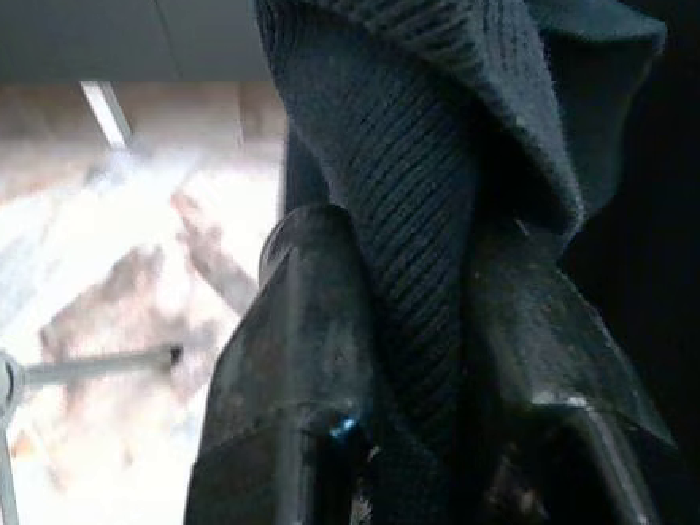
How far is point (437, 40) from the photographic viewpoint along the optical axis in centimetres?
6.3

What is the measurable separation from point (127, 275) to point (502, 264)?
1100 mm

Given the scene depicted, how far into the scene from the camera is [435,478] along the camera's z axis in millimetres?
67

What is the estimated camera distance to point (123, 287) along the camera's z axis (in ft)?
3.516

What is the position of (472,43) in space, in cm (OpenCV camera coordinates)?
(1.2, -2.1, 6.2)

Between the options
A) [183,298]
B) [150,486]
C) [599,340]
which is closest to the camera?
[599,340]

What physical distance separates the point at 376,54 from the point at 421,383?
0.034 m

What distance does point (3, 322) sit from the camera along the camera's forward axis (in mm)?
1043

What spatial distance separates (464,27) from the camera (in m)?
0.062

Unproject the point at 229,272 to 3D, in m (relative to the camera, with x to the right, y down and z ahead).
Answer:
(-0.206, 0.016, 1.076)

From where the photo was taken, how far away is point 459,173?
6.8 cm

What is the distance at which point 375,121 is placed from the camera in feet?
0.224

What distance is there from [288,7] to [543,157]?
3.3cm

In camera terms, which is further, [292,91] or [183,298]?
[183,298]

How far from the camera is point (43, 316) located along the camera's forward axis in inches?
41.08

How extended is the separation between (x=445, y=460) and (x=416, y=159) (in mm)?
31

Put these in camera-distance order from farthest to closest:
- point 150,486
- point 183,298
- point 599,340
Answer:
point 183,298, point 150,486, point 599,340

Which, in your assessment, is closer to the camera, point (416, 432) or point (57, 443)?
point (416, 432)

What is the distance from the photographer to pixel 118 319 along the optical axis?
1030 millimetres

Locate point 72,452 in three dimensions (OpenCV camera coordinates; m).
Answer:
(-0.395, 0.271, 0.883)

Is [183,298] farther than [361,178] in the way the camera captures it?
Yes
